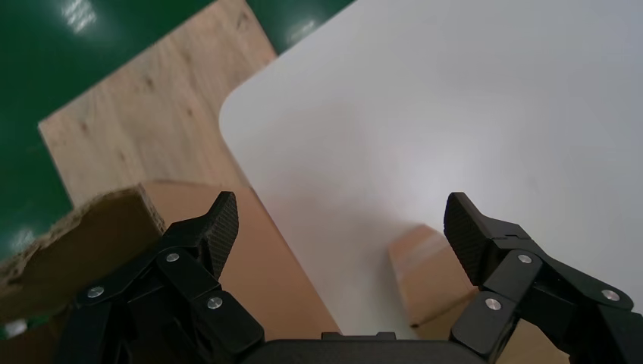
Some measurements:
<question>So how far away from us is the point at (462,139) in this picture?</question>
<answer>33.8cm</answer>
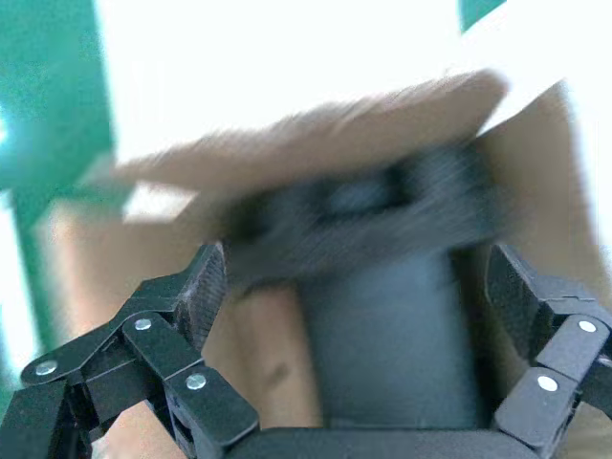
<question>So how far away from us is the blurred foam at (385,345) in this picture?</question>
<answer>43.4cm</answer>
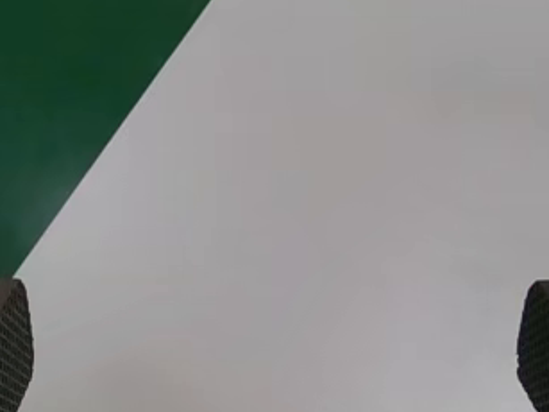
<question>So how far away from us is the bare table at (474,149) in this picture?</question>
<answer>41.7cm</answer>
